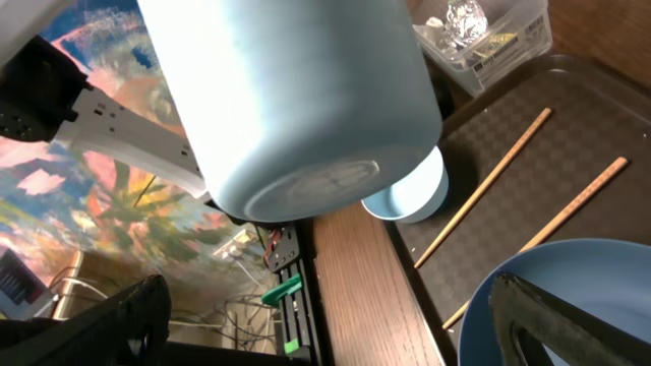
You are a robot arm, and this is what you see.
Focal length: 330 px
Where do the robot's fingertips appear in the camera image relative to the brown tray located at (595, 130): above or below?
Below

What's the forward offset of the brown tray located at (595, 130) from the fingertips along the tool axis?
260mm

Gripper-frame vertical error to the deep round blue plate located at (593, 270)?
Down: 112mm

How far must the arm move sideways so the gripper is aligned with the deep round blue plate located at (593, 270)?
Right: 227mm

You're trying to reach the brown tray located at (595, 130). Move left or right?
Right

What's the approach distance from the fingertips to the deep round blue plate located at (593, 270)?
149mm

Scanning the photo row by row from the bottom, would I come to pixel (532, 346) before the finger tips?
Yes

